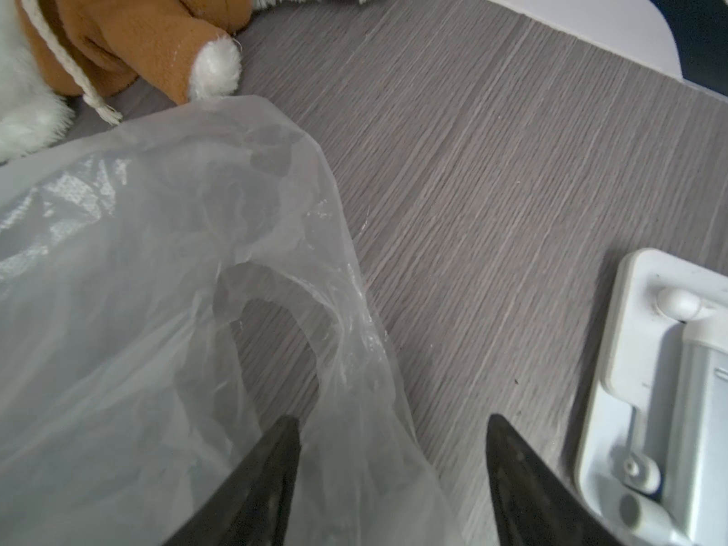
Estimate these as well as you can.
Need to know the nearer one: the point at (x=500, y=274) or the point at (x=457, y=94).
the point at (x=500, y=274)
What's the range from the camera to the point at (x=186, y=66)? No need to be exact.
17 centimetres
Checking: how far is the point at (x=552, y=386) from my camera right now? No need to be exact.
13 centimetres
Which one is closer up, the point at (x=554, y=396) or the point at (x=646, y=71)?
the point at (x=554, y=396)
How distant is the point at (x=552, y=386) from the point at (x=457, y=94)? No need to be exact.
16 centimetres
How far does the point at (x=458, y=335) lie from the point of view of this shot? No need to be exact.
14 centimetres
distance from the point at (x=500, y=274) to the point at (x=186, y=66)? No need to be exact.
19 centimetres
